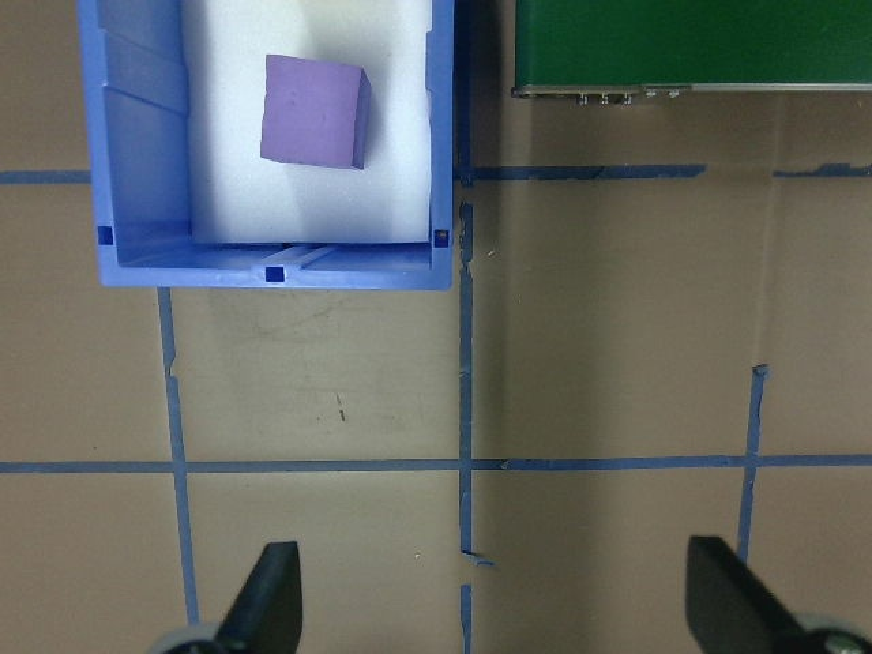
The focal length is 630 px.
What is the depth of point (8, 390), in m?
0.527
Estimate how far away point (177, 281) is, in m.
0.364
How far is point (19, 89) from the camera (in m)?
0.479
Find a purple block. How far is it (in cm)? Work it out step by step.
Pixel: (316, 108)
Opposite edges: (310, 163), (319, 62)
Apparent span = sqrt((319 - 310)^2 + (163 - 62)^2) = 101 px
Real span: about 6.1 cm
Distance = focal length * real span / apparent span = 630 * 6.1 / 101 = 38.0 cm
